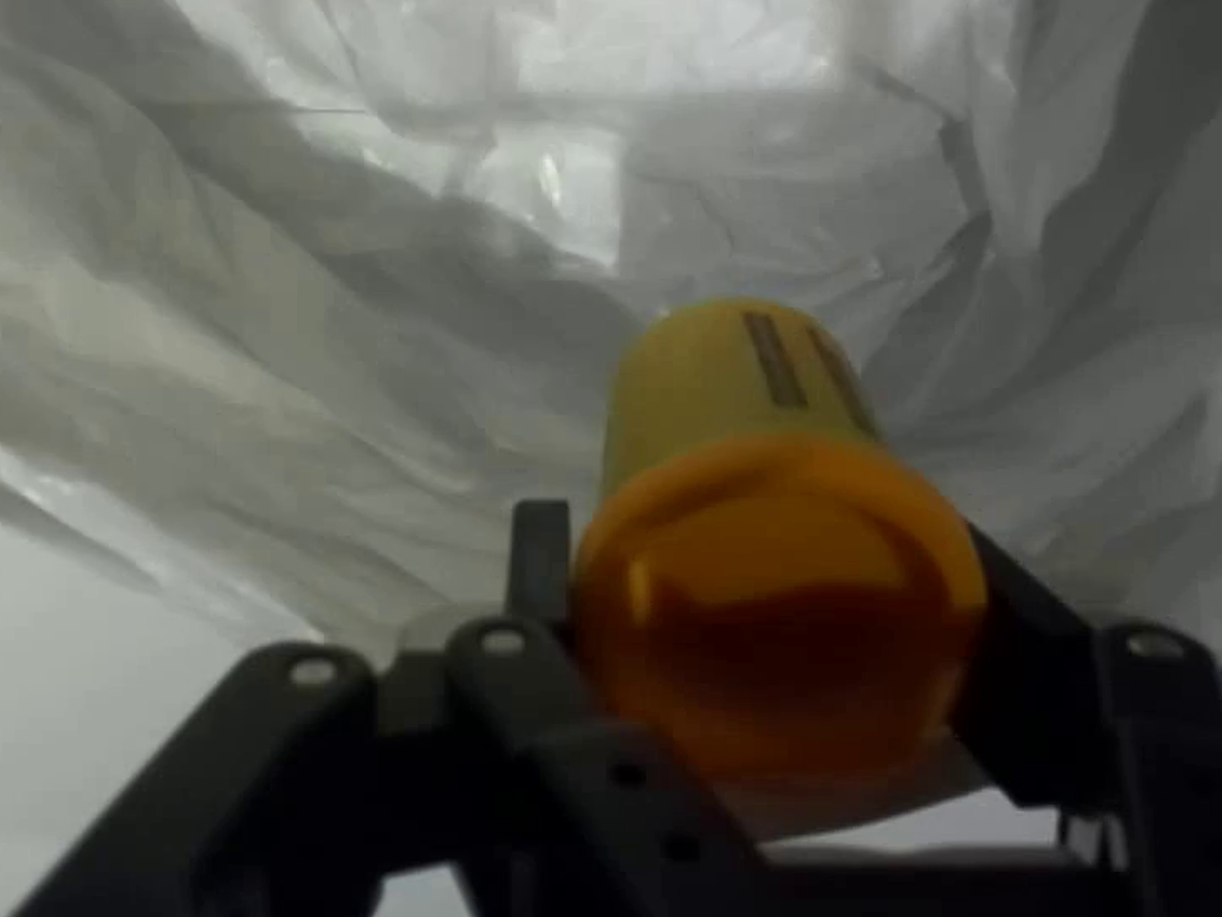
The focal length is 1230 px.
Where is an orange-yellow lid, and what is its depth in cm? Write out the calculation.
Location: (776, 580)
Edge pixels: (772, 434), (785, 782)
Apparent span = sqrt((785 - 772)^2 + (782 - 434)^2) = 348 px
True span ≈ 4.3 cm
Distance = focal length * true span / apparent span = 1230 * 4.3 / 348 = 15.2 cm
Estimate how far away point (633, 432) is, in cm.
16.1
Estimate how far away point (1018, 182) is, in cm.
24.7
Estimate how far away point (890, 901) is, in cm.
9.1
